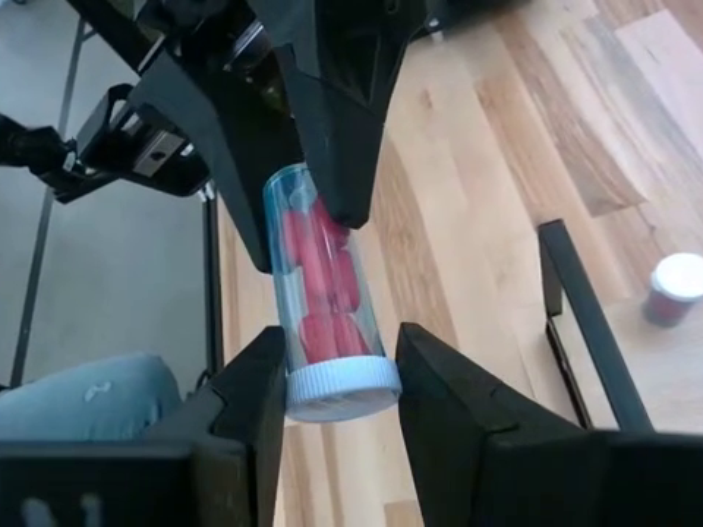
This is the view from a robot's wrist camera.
Would the gripper have to move left or right to meet the white cap at <684, 277>? Format: JSON
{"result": "right"}
Tell me how much farther the gripper must advance to line up with the white cap at <684, 277>. Answer in cm. Format: JSON
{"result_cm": 14}
